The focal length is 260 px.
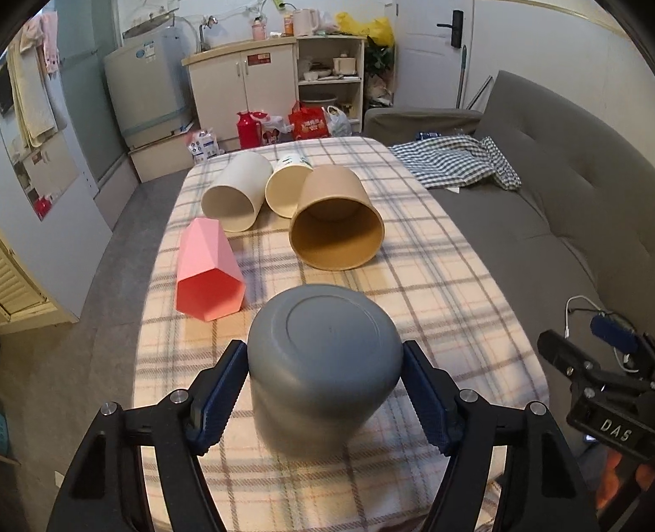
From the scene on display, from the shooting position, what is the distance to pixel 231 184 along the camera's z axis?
26.8cm

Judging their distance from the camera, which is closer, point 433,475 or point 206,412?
point 206,412

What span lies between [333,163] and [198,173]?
25.5 centimetres

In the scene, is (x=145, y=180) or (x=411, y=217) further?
(x=145, y=180)

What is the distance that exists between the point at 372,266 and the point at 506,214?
0.681 m

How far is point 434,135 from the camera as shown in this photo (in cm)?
90.1

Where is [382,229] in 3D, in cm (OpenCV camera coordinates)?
(5.1, -3.4, 23.6)

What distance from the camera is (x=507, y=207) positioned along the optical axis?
70.1 cm

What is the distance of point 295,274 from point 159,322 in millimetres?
154

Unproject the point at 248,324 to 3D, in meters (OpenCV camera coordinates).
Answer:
(-0.073, 0.054, 0.229)

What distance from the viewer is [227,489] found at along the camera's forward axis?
0.424 feet

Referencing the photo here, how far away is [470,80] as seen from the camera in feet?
3.133

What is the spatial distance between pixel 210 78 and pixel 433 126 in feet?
4.578

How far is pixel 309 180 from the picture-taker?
0.867ft

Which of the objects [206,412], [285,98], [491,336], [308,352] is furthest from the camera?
[285,98]

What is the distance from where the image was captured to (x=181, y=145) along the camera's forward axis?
1452mm

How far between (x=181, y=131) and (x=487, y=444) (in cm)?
194.4

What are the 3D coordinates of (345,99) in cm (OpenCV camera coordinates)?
(14.4, -132.3, 177.0)

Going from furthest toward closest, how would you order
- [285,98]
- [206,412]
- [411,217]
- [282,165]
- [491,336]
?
[285,98] → [411,217] → [282,165] → [491,336] → [206,412]

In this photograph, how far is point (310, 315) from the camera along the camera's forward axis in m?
0.109

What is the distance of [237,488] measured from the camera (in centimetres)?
13.1

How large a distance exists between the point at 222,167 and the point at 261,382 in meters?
0.454
